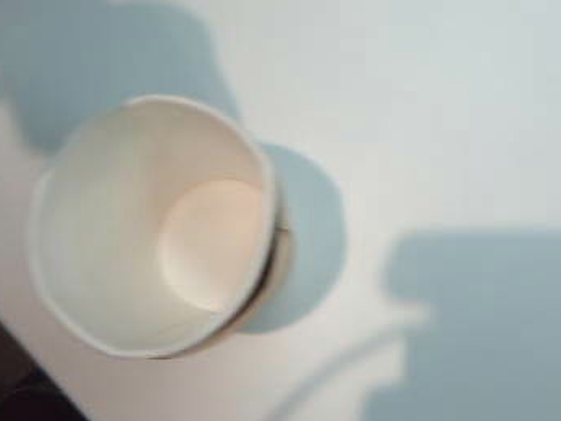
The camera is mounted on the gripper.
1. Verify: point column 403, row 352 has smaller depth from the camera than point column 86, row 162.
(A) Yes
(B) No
B
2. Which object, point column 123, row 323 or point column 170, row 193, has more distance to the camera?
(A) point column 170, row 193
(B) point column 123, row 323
A
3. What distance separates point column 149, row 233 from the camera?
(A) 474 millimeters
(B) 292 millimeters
B
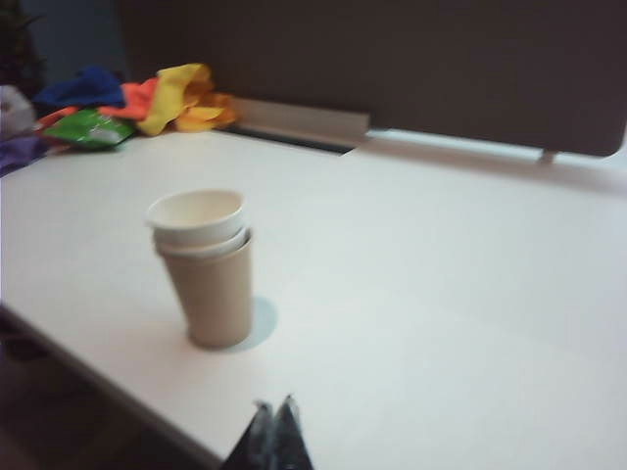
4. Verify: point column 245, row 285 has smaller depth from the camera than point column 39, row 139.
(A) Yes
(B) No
A
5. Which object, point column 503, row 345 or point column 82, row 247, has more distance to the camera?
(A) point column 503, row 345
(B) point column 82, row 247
B
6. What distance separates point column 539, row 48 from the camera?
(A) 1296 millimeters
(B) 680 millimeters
B
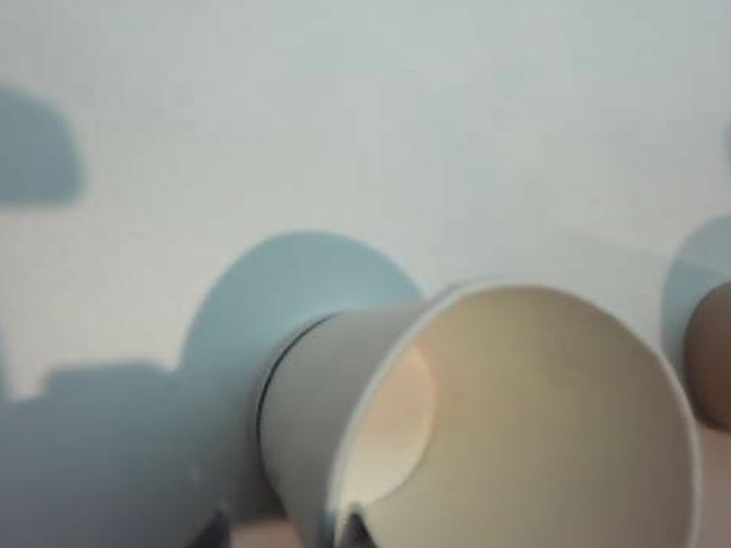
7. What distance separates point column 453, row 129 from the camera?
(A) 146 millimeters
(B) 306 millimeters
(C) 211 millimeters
C
